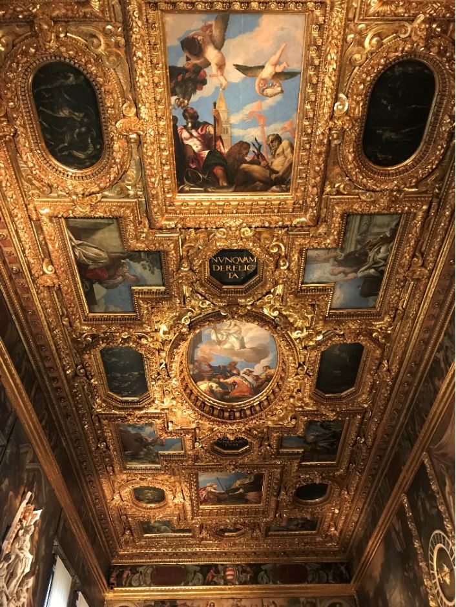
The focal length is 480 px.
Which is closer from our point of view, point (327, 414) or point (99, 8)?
point (99, 8)

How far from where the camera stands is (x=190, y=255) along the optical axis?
25.4ft

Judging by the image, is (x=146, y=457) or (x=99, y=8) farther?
(x=146, y=457)

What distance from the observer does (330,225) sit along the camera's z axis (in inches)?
293

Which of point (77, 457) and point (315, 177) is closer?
point (315, 177)

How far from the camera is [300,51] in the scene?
19.0 feet

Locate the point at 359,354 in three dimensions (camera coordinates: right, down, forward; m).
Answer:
(2.66, 1.02, 9.61)

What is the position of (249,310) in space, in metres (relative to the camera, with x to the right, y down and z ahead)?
(0.39, 0.12, 8.62)

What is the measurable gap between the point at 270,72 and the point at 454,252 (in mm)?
4043

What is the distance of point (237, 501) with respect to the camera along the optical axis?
544 inches

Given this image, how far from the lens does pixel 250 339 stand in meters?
9.39

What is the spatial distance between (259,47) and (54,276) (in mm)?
4656

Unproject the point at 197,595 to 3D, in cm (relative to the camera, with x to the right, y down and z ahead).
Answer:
(-93, 900, 1468)

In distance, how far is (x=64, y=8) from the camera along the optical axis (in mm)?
5371

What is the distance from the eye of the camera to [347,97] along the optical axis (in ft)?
20.1

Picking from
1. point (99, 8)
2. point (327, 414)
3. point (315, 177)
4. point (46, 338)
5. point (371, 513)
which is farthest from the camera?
point (371, 513)

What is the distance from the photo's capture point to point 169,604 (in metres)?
14.6

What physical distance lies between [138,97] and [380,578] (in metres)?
12.7

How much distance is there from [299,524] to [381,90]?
1269 centimetres

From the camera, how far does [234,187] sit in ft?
22.9

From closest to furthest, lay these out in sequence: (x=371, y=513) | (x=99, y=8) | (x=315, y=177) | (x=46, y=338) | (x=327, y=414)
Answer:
(x=99, y=8) → (x=315, y=177) → (x=46, y=338) → (x=327, y=414) → (x=371, y=513)

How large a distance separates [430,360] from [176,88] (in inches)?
262

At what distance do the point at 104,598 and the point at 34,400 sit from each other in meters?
8.92
